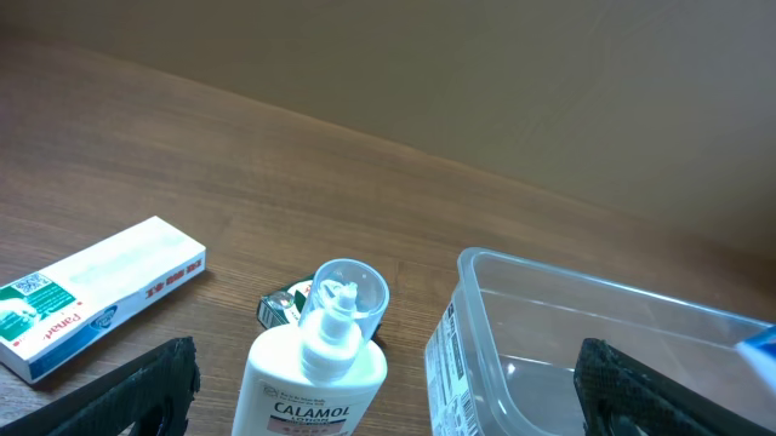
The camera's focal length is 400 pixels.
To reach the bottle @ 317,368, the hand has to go left.
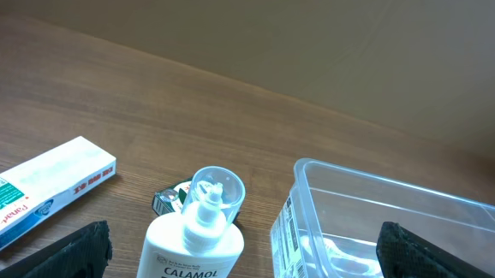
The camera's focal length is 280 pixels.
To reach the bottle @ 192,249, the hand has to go left.
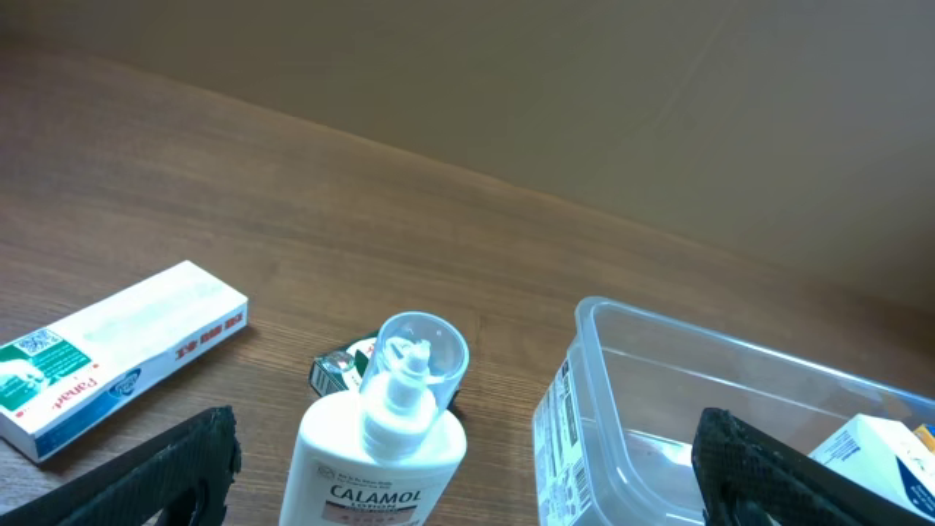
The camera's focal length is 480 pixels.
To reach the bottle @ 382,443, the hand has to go left.
